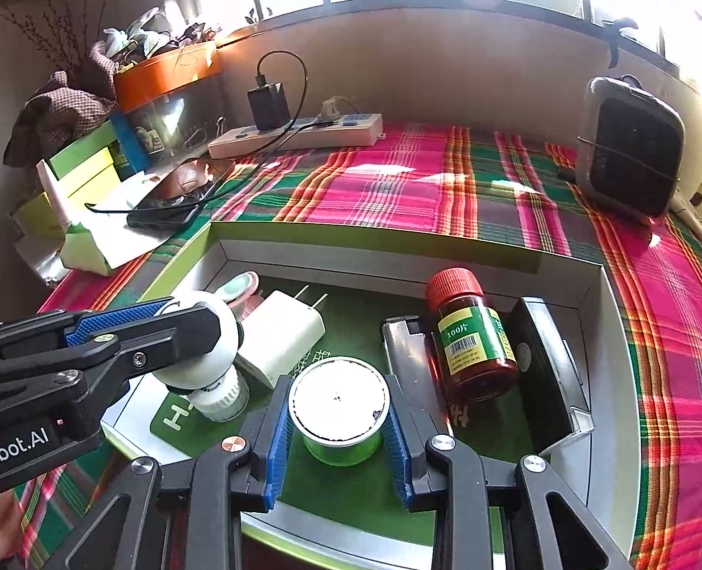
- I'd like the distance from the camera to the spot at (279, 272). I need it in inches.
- 7.6in
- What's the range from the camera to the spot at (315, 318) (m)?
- 0.142m
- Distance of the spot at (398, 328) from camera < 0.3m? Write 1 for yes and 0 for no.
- 1
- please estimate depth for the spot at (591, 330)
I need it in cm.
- 12.3cm
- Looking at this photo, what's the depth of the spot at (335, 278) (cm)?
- 18.3cm
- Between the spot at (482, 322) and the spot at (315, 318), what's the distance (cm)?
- 7.4cm
